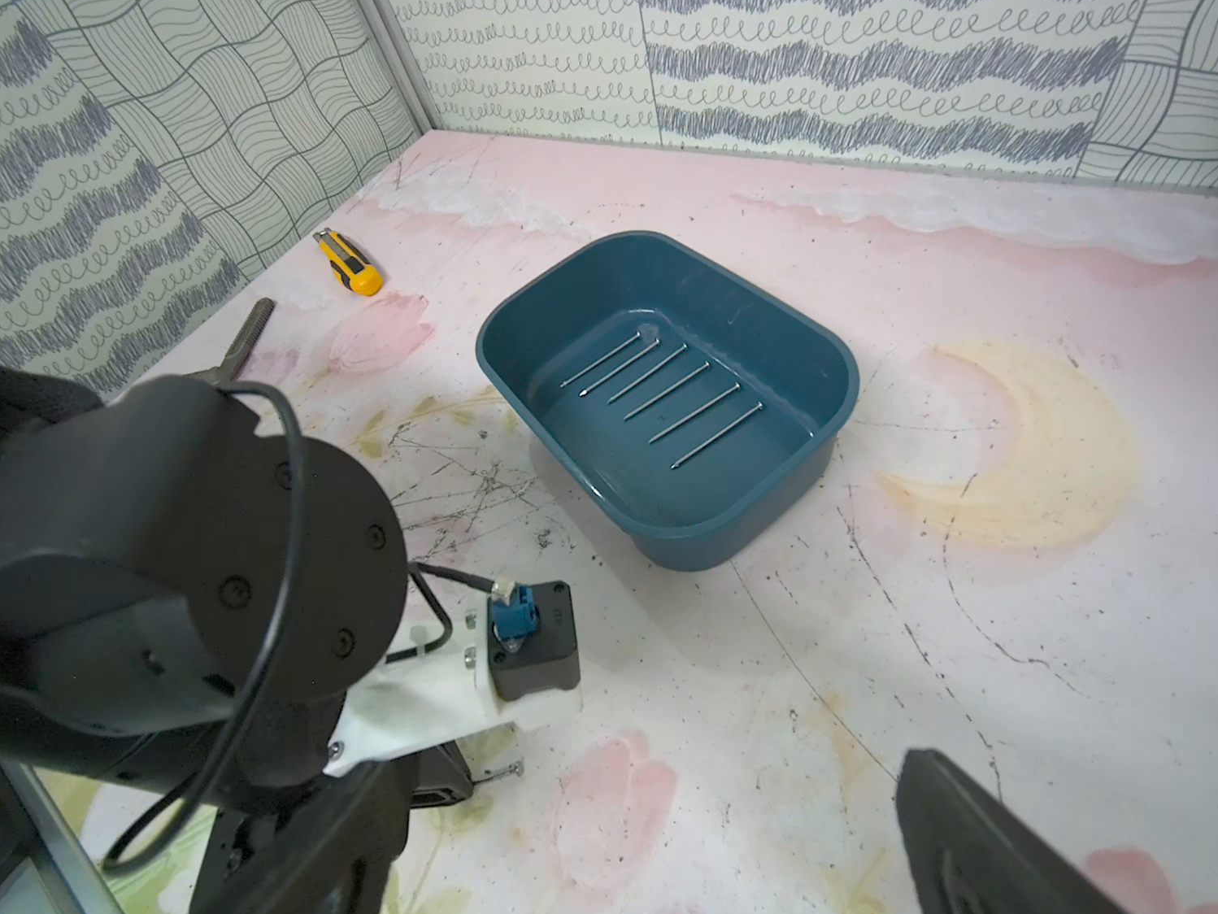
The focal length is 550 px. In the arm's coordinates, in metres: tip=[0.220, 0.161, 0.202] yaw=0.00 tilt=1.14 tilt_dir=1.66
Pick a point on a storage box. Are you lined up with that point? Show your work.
Storage box: at (714, 525)
Going straight down, the gripper lands at: (722, 878)
Gap right in the image ~ 0.011 m
Gap up in the image ~ 0.127 m
Image right, in the arm's axes = (cos(yaw), sin(yaw)) = (cos(0.00), sin(0.00)) = (1.000, 0.000)
Image up, in the arm's axes = (-sin(yaw), cos(yaw)) = (0.000, 1.000)
Move = gap right * image right + gap up * image up = 0.011 * (1.000, 0.000) + 0.127 * (0.000, 1.000) = (0.011, 0.127) m
Target = tip + move = (0.220, 0.161) + (0.011, 0.127) = (0.231, 0.288) m
Distance to move = sqrt(0.011**2 + 0.127**2) = 0.127 m
Lined up (within 0.02 m)? 0.127 >= 0.02, so no
